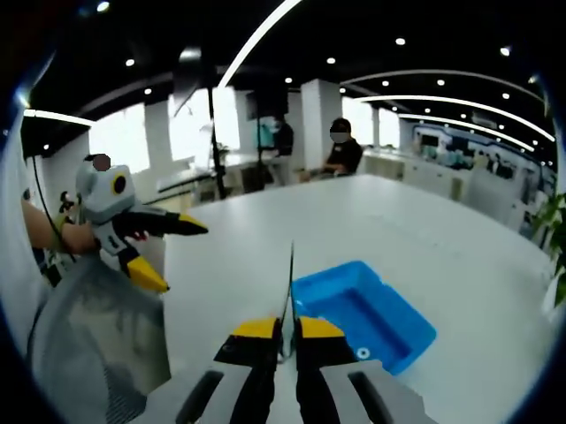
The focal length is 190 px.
Input: Give the depth of the point at (233, 230) relative to the camera. Use meters. Leave out the unit.
Output: 0.51
Input: The point at (158, 169) is how far from the point at (233, 230)? Use meters. Leave out the unit.
Output: 4.04
Input: Work out how far the point at (291, 151) is from the camera's viewpoint. Use meters. Leave out the unit.
Output: 2.54
